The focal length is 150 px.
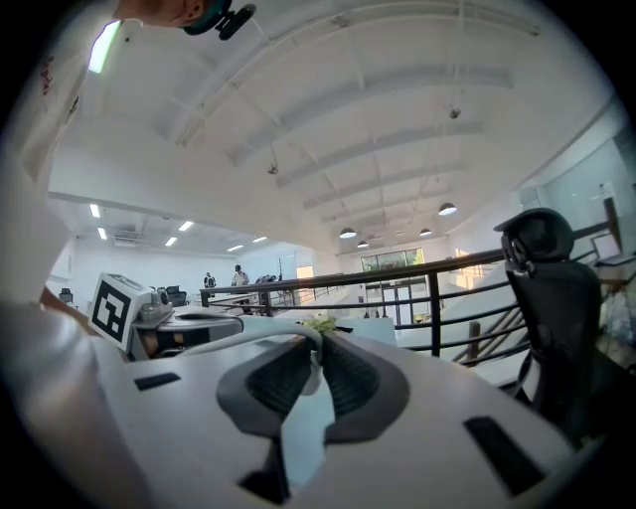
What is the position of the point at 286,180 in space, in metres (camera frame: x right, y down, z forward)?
(-0.944, -2.135, 3.954)

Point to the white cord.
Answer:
[248,338]

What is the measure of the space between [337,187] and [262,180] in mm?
2394

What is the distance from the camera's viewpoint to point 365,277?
1.019 metres

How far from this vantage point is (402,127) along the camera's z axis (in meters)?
2.416

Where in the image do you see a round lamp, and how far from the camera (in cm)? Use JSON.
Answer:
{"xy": [446, 209], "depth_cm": 329.2}

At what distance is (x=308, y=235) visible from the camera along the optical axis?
5712 mm

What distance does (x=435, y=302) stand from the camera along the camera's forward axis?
815mm

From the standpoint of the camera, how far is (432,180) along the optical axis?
13.253 ft

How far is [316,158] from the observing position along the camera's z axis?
3.349 metres

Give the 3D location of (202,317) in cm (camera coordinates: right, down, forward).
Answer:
(-16.4, 8.7, 16.9)

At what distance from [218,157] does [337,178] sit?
319.6 cm

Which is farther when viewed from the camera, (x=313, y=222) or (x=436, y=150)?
(x=313, y=222)

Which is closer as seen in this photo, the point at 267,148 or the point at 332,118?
the point at 332,118

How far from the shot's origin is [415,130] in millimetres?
2444

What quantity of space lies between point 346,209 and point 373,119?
3.634 metres

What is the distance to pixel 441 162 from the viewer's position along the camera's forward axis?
3329mm

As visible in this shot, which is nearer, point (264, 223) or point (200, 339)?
point (200, 339)

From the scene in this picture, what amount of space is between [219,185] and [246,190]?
0.731 m
